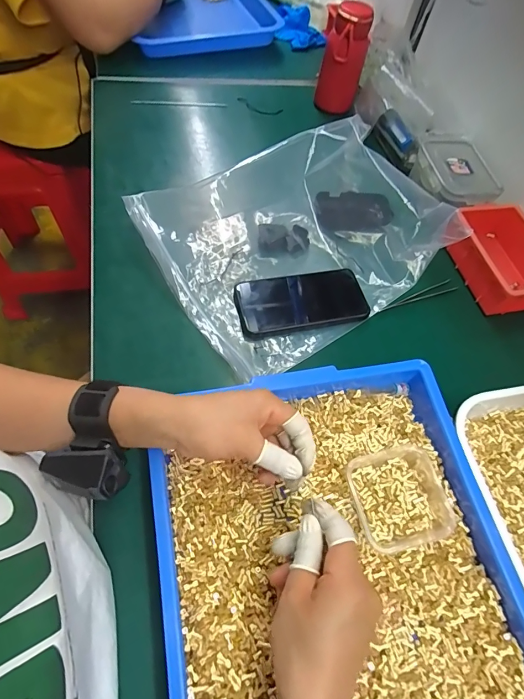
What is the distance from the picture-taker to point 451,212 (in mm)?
475

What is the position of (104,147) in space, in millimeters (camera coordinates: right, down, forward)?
(-239, -306, 585)

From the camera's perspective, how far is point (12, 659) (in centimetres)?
18.4

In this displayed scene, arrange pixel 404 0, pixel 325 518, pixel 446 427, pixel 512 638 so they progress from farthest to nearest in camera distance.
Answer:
pixel 404 0
pixel 446 427
pixel 512 638
pixel 325 518

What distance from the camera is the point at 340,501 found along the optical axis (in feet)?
1.187

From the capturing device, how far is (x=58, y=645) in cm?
20.2

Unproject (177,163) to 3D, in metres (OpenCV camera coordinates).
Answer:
(-0.128, -0.282, 0.583)

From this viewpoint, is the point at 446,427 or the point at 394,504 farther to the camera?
the point at 446,427

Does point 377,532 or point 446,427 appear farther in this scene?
point 446,427

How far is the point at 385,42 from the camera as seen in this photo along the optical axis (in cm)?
67.6

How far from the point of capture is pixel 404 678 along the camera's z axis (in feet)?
0.989

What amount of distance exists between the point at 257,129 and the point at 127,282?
15.14 inches

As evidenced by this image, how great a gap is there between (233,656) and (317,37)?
103.6cm

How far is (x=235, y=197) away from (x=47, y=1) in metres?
0.487

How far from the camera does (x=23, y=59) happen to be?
2.479ft

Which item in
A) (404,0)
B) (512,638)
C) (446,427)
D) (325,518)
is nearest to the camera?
(325,518)

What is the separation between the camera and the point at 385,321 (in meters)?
0.486

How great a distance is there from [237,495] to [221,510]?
0.018 meters

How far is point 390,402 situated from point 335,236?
255 millimetres

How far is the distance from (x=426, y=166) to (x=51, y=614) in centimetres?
64.4

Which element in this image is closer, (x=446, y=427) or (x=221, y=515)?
(x=221, y=515)

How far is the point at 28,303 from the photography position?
4.180ft

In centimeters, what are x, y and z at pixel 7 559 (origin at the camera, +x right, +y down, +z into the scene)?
(-12.9, 10.7, 19.5)
